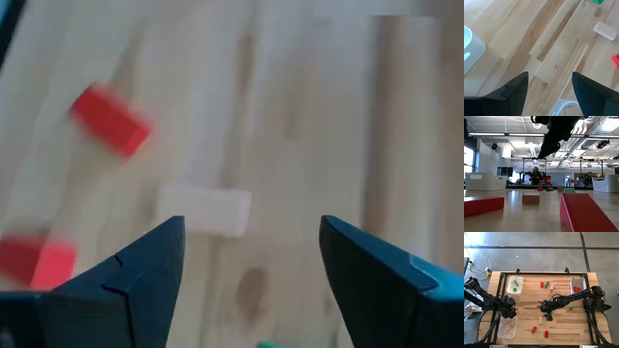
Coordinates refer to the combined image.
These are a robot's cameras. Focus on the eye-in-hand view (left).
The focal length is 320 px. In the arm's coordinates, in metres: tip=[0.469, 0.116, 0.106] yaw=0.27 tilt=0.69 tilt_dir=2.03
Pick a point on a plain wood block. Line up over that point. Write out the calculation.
Plain wood block: pixel (204, 210)
Going straight down, the gripper lands at: (266, 251)
Error right in the picture: about -0.041 m
Error up in the picture: about 0.026 m
Picture right, in the arm's axes = (cos(yaw), sin(yaw)) = (cos(0.27), sin(0.27)) = (0.964, 0.267)
Picture up, in the arm's axes = (-sin(yaw), cos(yaw)) = (-0.267, 0.964)
Move = error right * picture right + error up * picture up = -0.041 * (0.964, 0.267) + 0.026 * (-0.267, 0.964) = (-0.046, 0.014) m
Target = tip + move = (0.469, 0.116) + (-0.046, 0.014) = (0.423, 0.130) m
Length of the move = sqrt((-0.046)^2 + 0.014^2) = 0.048 m
Lined up already (within 0.02 m)? 0.048 >= 0.02, so no
